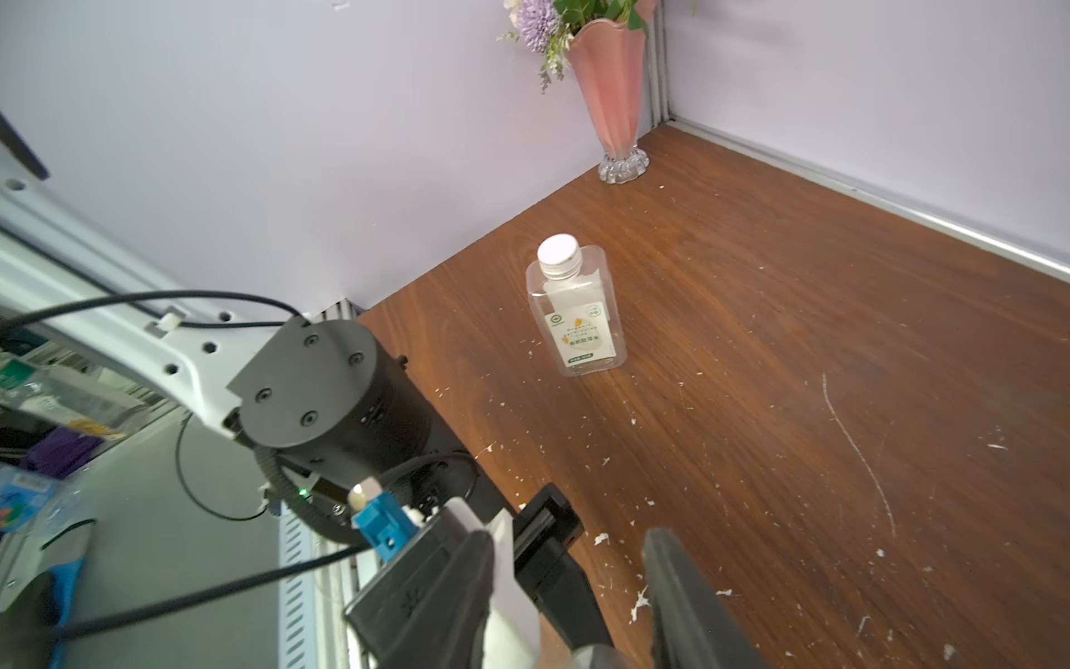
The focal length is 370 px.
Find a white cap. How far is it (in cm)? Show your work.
Position in the image: (559, 252)
Opposite edges: (554, 235), (565, 277)
Apparent span = sqrt((565 - 554)^2 + (277 - 235)^2) = 43 px
Real span ≈ 4.0 cm
Depth = focal length * real span / apparent span = 370 * 4.0 / 43 = 34.4 cm
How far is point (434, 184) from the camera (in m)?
0.632
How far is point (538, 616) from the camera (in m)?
0.065
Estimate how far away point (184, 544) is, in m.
0.466
